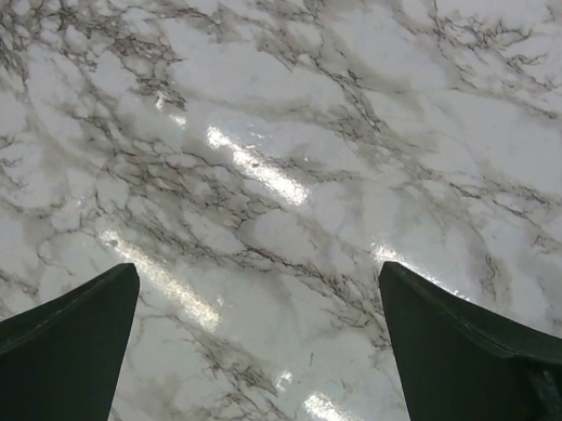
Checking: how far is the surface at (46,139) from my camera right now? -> approximately 48.3 cm
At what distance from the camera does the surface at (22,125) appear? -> approximately 49.0 cm
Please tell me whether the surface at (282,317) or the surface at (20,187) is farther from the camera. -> the surface at (20,187)
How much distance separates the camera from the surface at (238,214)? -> approximately 43.5 cm
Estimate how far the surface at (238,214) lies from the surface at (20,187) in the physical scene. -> approximately 26.4 cm
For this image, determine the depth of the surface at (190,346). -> approximately 42.9 cm
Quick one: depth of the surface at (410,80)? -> approximately 42.1 cm
